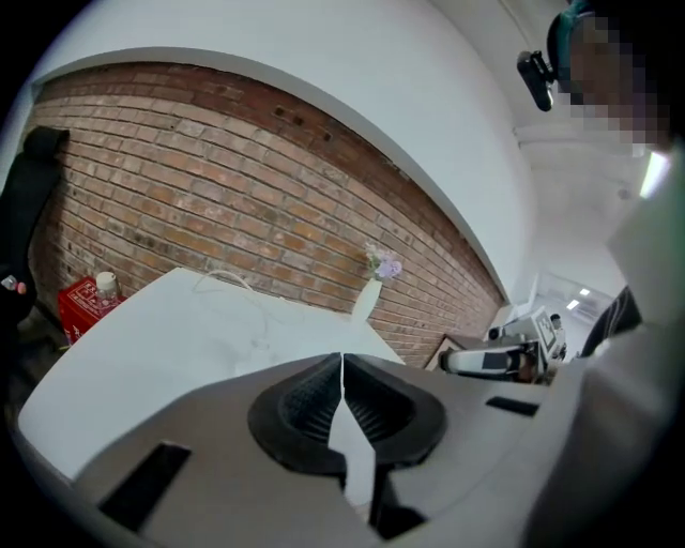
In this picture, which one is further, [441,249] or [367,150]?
[441,249]

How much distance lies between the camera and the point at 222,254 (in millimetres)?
475

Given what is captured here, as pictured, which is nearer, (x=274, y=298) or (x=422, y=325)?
(x=274, y=298)

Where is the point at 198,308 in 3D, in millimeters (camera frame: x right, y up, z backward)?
(-360, -89, -320)

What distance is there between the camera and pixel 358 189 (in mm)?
593

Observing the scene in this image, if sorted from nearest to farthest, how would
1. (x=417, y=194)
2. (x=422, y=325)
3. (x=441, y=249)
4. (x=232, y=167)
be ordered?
(x=232, y=167), (x=417, y=194), (x=441, y=249), (x=422, y=325)

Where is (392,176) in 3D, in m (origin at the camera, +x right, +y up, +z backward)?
(0.217, 0.425, -0.627)

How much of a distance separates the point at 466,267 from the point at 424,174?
0.870 metres

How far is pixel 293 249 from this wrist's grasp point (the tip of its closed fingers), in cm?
51.3

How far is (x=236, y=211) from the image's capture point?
456 mm

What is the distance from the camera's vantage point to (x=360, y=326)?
66.3 centimetres

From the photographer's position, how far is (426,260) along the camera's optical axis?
2.809 ft

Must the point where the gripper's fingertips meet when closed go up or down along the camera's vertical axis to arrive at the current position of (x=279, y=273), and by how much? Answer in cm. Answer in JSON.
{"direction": "up", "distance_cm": 5.2}

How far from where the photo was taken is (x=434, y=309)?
1.039 metres

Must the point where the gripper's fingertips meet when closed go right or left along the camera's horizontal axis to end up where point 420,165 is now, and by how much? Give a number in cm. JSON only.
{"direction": "right", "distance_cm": 27.9}

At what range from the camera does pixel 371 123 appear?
39.9cm

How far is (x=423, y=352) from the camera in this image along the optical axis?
1182 mm

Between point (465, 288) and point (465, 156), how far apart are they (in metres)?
0.986

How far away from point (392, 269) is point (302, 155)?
0.520 meters

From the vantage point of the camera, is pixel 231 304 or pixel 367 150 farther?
pixel 367 150

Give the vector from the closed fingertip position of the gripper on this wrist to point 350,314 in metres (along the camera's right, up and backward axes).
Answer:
(0.030, -0.141, -0.639)

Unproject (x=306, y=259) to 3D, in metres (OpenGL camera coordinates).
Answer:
(-0.135, 0.051, -0.596)

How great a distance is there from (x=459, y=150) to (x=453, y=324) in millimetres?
1338

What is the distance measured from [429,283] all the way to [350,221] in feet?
2.138

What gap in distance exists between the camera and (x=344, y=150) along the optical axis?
0.524m

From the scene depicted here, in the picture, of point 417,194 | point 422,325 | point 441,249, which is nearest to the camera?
point 417,194

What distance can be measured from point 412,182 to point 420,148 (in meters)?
0.202
